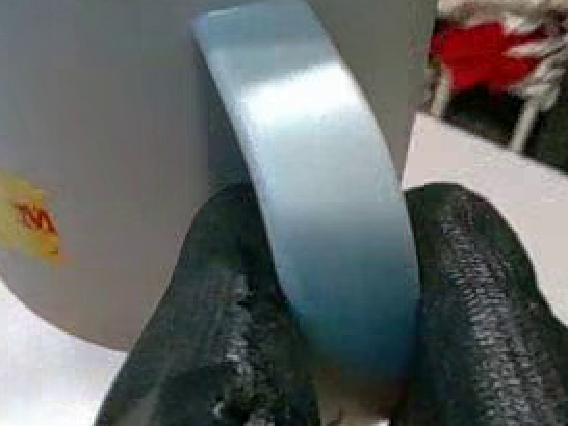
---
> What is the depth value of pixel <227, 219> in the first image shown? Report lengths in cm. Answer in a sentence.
I'd say 7.9 centimetres.
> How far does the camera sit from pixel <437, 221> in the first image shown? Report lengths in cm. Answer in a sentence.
That's 7.7 centimetres.
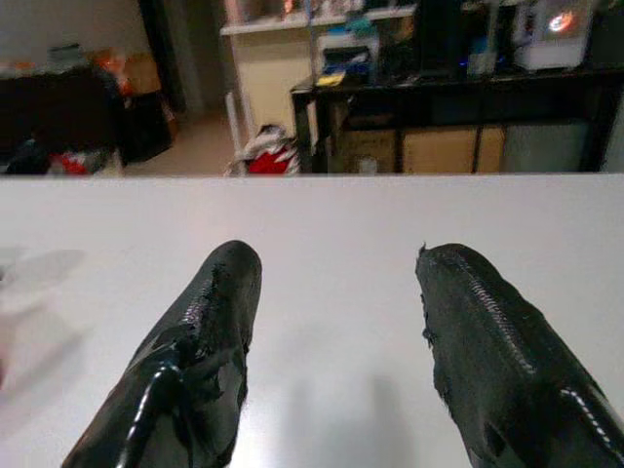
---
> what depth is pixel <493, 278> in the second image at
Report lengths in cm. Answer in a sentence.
The camera is 7.5 centimetres from pixel <493, 278> in the second image.
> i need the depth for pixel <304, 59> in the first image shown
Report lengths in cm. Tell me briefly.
Around 7.9 centimetres.
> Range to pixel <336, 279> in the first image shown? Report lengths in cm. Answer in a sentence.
Its depth is about 7.0 centimetres.
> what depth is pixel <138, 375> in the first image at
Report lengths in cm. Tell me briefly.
Around 6.5 centimetres.
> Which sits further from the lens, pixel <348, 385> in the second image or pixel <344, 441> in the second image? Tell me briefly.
Probably pixel <348, 385> in the second image.
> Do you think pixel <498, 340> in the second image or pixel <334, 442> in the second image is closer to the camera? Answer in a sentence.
Pixel <498, 340> in the second image sits closer.
